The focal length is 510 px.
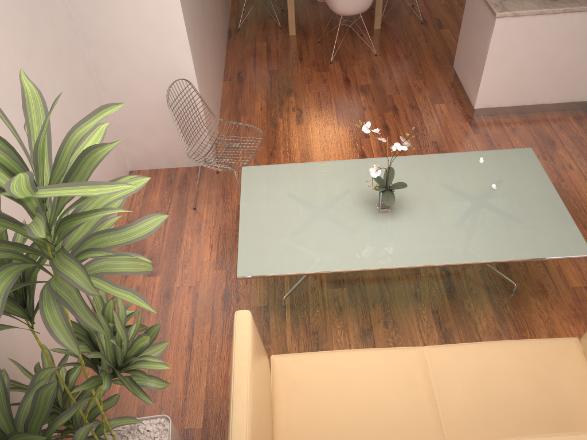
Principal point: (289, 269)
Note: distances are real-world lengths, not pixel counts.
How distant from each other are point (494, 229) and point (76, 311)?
2.24 m

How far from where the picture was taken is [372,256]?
271 cm

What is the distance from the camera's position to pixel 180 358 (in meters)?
3.01

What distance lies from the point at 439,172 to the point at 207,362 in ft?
5.99

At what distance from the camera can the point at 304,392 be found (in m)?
2.37

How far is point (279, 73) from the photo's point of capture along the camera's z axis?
5.15 metres

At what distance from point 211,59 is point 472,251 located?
2973 mm

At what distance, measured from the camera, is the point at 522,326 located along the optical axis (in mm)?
3024

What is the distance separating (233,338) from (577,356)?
5.38 ft

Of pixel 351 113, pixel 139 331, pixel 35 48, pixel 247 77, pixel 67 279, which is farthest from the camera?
pixel 247 77

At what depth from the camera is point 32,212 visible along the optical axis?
1334mm

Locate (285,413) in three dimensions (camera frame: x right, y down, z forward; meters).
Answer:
(-0.02, 0.66, 2.31)

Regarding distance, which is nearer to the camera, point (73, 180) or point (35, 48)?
point (73, 180)

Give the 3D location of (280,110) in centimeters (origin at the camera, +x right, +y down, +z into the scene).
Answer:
(-9, -147, 470)

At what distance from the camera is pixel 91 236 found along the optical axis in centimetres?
149

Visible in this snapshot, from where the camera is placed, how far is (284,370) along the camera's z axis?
2455mm

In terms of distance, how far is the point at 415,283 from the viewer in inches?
129

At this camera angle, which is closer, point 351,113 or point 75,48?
point 75,48

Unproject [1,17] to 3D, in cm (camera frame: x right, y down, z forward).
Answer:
(-140, -122, 246)

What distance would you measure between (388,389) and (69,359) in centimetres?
184

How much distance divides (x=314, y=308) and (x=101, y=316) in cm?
181

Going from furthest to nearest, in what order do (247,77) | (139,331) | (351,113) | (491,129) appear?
(247,77) → (351,113) → (491,129) → (139,331)

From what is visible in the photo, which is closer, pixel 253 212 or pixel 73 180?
pixel 73 180
